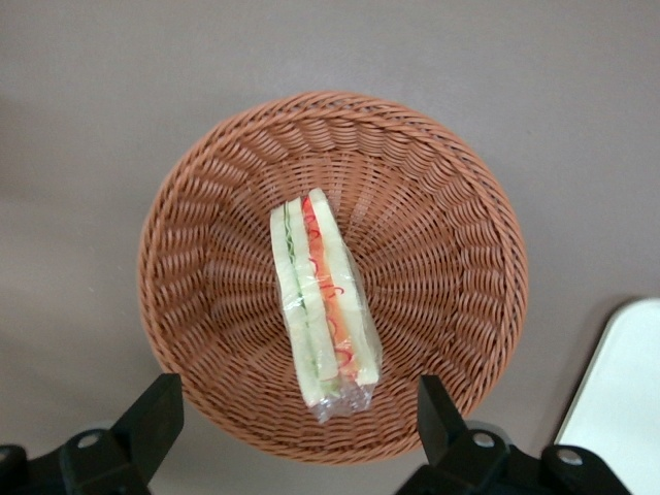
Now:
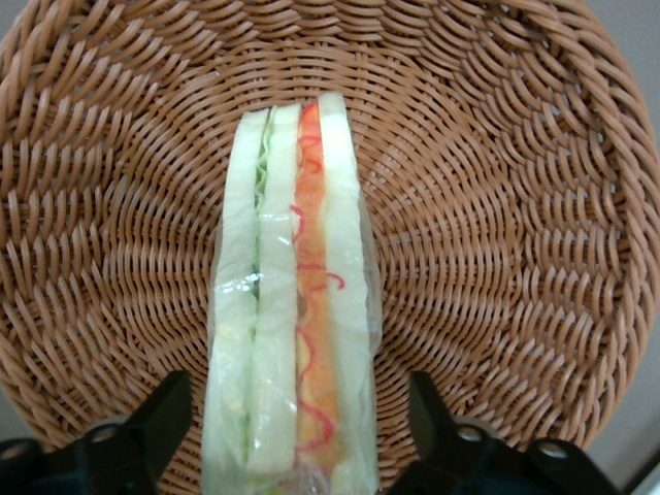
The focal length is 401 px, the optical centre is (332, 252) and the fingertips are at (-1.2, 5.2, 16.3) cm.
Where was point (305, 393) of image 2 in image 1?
[336, 344]
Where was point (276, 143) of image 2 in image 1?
[293, 225]
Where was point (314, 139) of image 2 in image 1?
[311, 217]
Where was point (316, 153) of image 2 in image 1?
[314, 225]
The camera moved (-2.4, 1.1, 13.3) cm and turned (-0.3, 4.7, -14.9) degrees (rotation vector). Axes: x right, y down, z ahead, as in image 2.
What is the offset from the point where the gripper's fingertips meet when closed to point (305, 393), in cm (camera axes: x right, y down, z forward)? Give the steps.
Same point in image 1: (336, 344)
Lens distortion: small
Without the rotation = (336, 344) rotated by (0.3, -4.7, 14.9) degrees = (280, 336)
Parallax in y = 336 - 393 = -57 px
Pixels from centre = 336 - 252 = 84 px
Depth = (focal length * move down - pixels from centre * move ahead) / parallax = (401 * 1.1 - 84 * 13.3) / (-57) = (441.1 - 1117.2) / (-57) = -676.1 / (-57) = 11.9 cm
Right of the camera = (x - centre x) * depth / focal length = (305 - 332) * 11.9 / 401 = -0.8 cm
Down from the camera = (y - centre y) * depth / focal length = (393 - 252) * 11.9 / 401 = 4.2 cm
From the fingertips = (right, down, depth) - fingertips = (-0.8, 4.2, 11.9) - (-1.2, 5.2, 16.3) = (0.4, -1.0, -4.4) cm
Would closing now pinch that exact spot? maybe
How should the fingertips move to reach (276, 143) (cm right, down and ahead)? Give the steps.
Same point in image 1: (293, 225)
Lens distortion: small
Without the rotation = (293, 225) rotated by (0.3, -4.7, 14.9) degrees = (268, 209)
Parallax in y = 209 - 143 = 66 px
Pixels from centre = 209 - 252 = -43 px
Depth = (focal length * move down - pixels from centre * move ahead) / parallax = (401 * 1.1 - (-43) * 13.3) / 66 = (441.1 - (-571.9)) / 66 = 1013 / 66 = 15.3 cm
Right of the camera = (x - centre x) * depth / focal length = (276 - 332) * 15.3 / 401 = -2.1 cm
Down from the camera = (y - centre y) * depth / focal length = (143 - 252) * 15.3 / 401 = -4.2 cm
From the fingertips = (right, down, depth) - fingertips = (-2.1, -4.2, 15.3) - (-1.2, 5.2, 16.3) = (-0.9, -9.4, -1.0) cm
Would closing now pinch that exact spot? no
